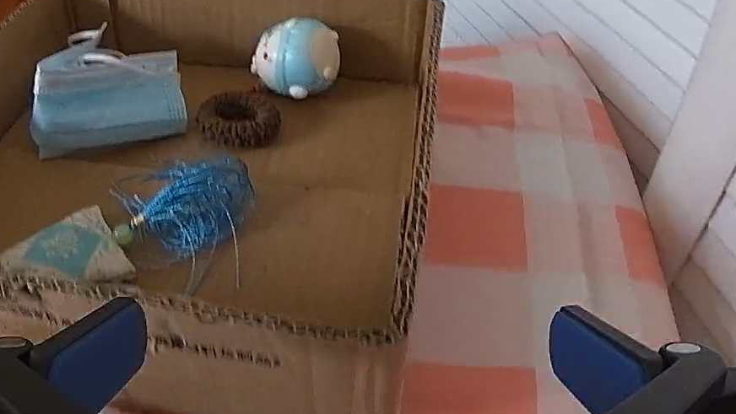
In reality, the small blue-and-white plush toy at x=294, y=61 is 48 mm wide.
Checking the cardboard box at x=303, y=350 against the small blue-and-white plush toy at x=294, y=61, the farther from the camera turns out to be the small blue-and-white plush toy.
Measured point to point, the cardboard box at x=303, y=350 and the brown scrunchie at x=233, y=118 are 202 mm apart.
